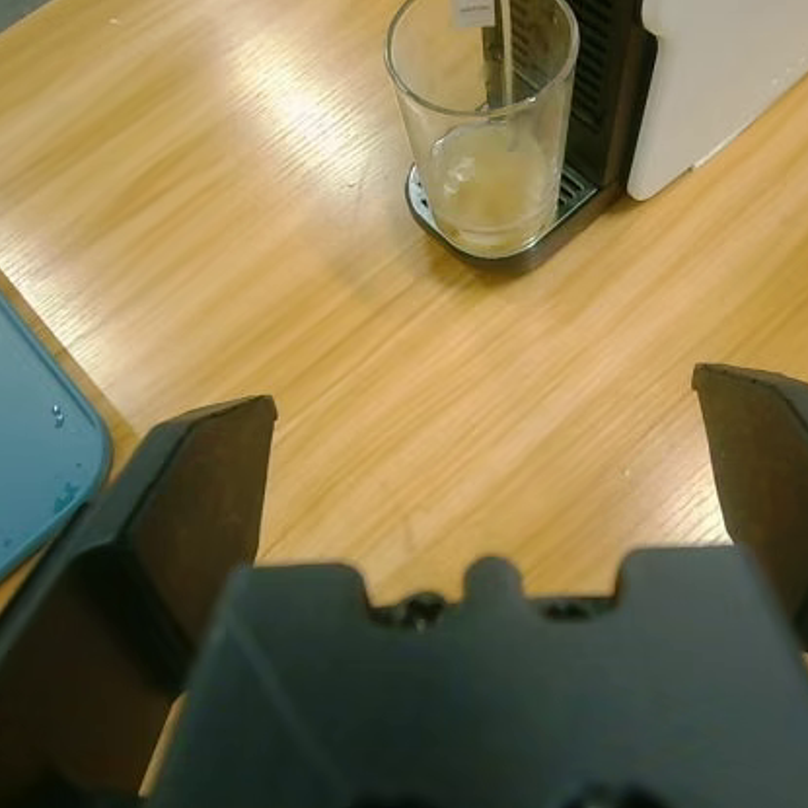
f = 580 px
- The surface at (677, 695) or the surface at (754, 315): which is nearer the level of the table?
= surface at (754, 315)
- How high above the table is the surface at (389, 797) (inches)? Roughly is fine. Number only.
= 9
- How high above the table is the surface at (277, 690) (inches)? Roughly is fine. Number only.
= 8
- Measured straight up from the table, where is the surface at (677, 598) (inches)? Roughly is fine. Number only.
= 8
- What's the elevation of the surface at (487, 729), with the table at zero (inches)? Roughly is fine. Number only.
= 8
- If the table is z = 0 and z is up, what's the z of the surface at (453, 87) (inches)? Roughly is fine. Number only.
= 3
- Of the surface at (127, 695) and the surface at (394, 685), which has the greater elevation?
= surface at (394, 685)
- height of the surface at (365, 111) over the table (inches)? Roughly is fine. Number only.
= 0
